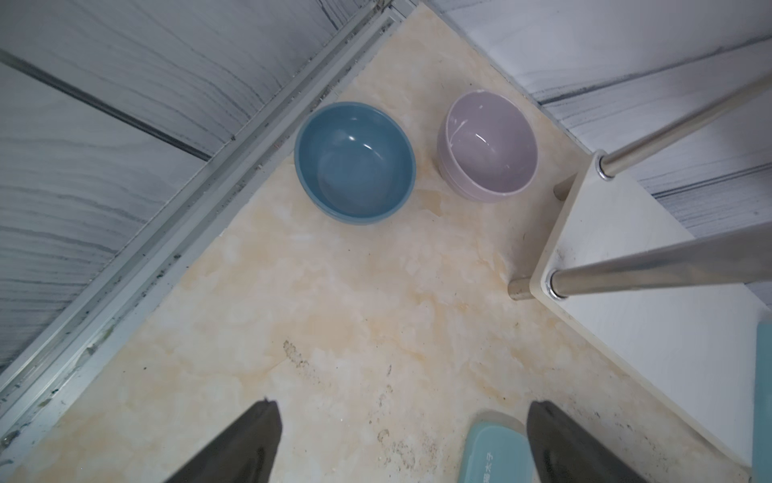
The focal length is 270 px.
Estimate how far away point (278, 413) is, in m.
0.10
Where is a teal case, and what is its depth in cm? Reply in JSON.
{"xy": [497, 460], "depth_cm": 28.6}
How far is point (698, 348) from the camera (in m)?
0.31
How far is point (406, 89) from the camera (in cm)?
33.9
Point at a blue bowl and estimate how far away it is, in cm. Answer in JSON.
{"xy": [355, 159], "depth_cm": 29.5}
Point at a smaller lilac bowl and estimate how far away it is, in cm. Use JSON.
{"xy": [486, 139], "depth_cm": 32.3}
